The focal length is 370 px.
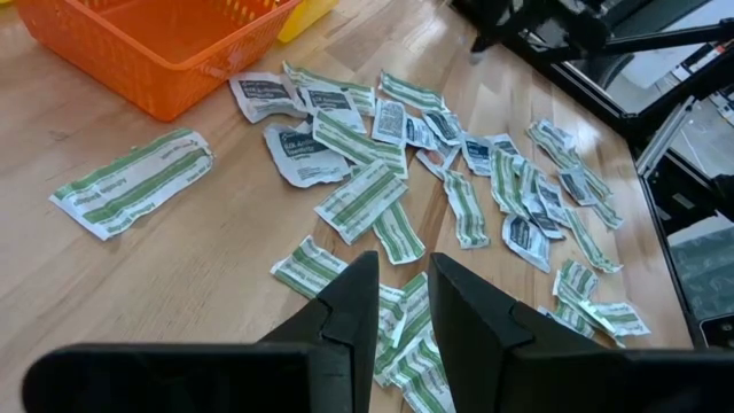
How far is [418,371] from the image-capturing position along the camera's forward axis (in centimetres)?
21.7

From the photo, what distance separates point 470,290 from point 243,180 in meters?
0.194

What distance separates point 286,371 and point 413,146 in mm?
327

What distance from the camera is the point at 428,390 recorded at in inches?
8.41

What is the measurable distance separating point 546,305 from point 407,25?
0.397m

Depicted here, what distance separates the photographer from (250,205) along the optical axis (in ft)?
0.759

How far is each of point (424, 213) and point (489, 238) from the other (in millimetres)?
67

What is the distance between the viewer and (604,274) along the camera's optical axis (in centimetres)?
38.7

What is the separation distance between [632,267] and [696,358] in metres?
0.480

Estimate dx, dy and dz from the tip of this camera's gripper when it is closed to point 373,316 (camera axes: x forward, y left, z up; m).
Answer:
(-0.026, 0.009, -0.005)

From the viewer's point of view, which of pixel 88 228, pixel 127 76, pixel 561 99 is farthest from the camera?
pixel 561 99

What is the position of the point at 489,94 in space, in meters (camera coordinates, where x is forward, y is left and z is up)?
(0.509, -0.164, 0.158)

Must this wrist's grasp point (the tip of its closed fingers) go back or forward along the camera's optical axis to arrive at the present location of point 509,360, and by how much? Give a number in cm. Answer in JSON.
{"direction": "back", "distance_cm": 5.3}

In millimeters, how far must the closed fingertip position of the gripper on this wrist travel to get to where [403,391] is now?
131

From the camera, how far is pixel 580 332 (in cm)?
30.7

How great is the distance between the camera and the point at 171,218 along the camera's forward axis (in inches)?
8.01

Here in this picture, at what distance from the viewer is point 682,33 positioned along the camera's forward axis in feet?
1.882

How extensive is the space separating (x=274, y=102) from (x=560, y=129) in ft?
1.480

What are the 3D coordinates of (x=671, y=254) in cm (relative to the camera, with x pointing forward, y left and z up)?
(50.5, -41.6, -6.1)

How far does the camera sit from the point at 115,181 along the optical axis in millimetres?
199

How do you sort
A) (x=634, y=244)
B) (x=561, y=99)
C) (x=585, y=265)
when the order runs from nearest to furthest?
(x=585, y=265) < (x=634, y=244) < (x=561, y=99)

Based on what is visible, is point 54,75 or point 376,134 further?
point 376,134

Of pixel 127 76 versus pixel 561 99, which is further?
pixel 561 99

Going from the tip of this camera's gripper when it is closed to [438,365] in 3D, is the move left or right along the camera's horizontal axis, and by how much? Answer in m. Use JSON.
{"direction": "right", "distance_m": 0.032}

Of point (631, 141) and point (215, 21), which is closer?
point (215, 21)

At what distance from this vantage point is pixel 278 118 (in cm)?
28.5

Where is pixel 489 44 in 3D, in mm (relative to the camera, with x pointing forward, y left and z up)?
(434, -141, 195)
